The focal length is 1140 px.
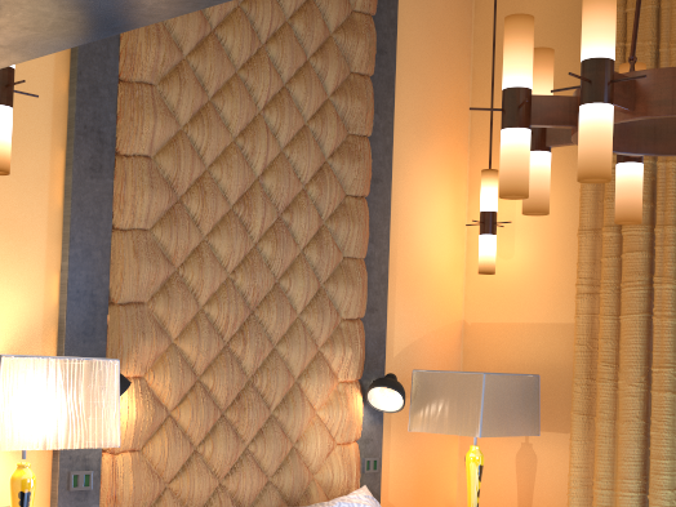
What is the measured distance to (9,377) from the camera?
3.46 metres

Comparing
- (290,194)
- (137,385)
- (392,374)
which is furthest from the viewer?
(392,374)

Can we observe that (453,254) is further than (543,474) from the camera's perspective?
Yes

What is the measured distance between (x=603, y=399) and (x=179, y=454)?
2034 millimetres

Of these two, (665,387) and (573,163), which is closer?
(665,387)

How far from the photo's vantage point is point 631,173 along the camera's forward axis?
12.8 ft

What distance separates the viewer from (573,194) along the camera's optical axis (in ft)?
19.2

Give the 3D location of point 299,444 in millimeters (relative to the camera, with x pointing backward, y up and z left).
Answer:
(-5140, -864, 172)

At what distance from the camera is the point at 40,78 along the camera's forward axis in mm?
4280

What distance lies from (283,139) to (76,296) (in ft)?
4.27

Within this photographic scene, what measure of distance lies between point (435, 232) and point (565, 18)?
4.12ft

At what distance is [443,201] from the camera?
20.1ft

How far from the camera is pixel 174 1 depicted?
2.16 metres

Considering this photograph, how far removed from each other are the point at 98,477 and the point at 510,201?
2777 millimetres

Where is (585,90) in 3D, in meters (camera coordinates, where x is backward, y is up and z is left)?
(-3.08, 0.42, -0.64)

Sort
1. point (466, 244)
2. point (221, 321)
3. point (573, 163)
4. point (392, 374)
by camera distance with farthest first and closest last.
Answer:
point (466, 244) > point (573, 163) > point (392, 374) > point (221, 321)

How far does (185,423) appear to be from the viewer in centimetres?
463

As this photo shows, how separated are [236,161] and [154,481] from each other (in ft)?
4.57

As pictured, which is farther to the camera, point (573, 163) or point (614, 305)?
point (573, 163)

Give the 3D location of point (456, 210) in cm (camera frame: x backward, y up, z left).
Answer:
(-621, 22, -63)

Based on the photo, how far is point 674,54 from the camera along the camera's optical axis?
5.36 meters

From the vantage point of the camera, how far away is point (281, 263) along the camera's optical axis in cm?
507

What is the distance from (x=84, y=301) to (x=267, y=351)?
3.20 feet
